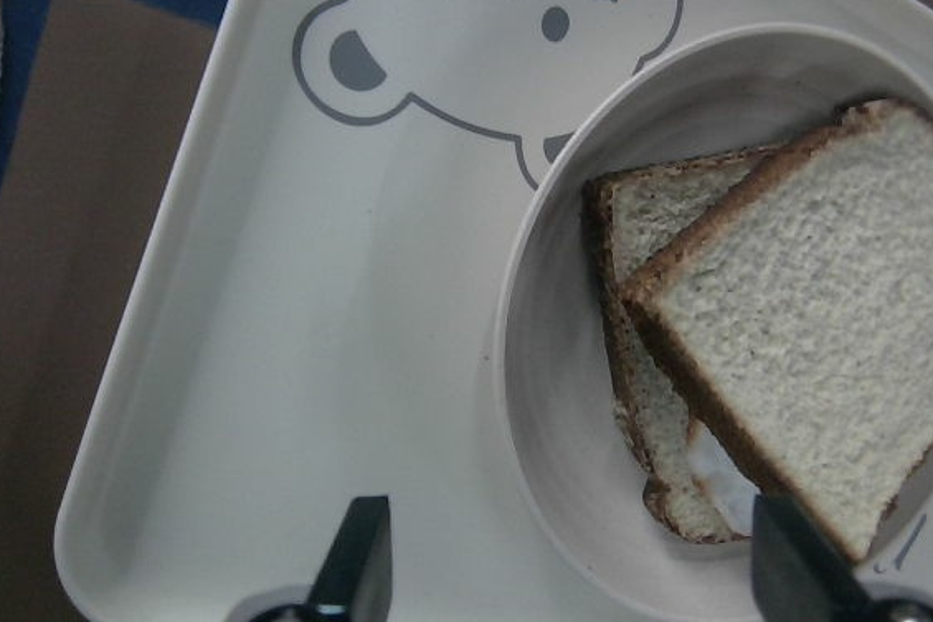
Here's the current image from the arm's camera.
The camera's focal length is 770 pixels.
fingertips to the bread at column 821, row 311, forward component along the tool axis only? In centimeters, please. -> 7.6 centimeters
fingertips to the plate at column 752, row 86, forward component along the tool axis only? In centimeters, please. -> 10.2 centimeters
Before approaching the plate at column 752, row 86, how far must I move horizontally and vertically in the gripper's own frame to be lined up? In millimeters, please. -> 66 millimeters right and 102 millimeters up
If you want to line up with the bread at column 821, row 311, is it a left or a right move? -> right
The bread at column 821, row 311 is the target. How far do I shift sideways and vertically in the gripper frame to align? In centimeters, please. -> 8.1 centimeters right and 3.2 centimeters up
